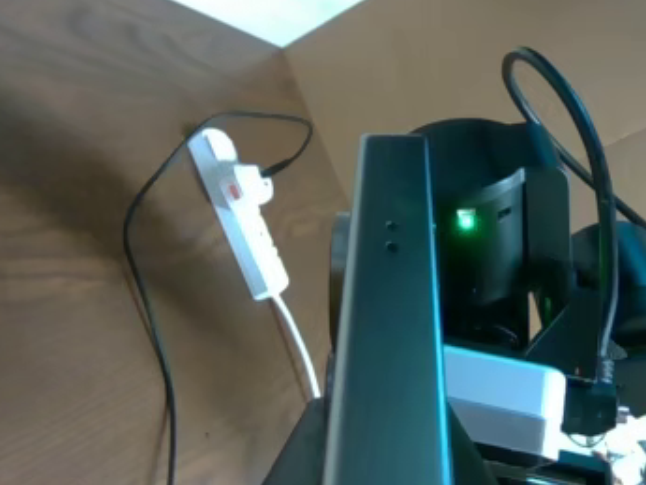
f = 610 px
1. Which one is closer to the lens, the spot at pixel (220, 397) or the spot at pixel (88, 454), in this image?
spot at pixel (88, 454)
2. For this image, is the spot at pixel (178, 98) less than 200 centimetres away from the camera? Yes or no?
yes
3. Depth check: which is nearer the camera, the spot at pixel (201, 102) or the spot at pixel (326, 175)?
spot at pixel (201, 102)
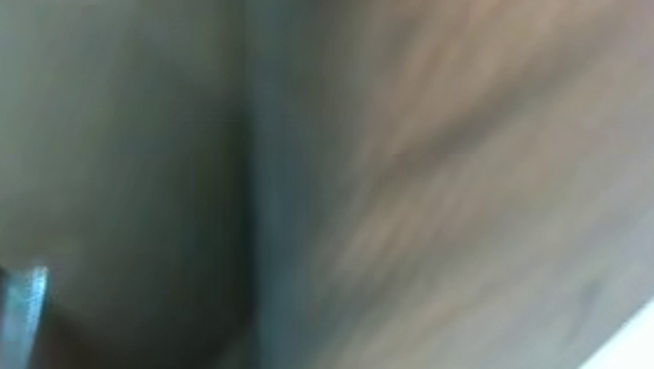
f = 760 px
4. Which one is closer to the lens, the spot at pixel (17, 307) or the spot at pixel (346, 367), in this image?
spot at pixel (17, 307)
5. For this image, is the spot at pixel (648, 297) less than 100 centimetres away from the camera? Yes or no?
yes
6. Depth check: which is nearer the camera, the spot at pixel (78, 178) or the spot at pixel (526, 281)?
spot at pixel (78, 178)
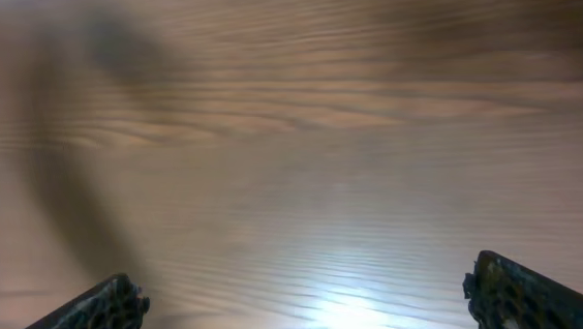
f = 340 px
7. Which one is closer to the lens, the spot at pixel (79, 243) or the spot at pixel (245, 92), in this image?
spot at pixel (245, 92)
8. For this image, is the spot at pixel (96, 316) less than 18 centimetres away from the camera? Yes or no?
yes
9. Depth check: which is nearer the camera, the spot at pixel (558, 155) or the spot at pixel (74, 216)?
spot at pixel (558, 155)
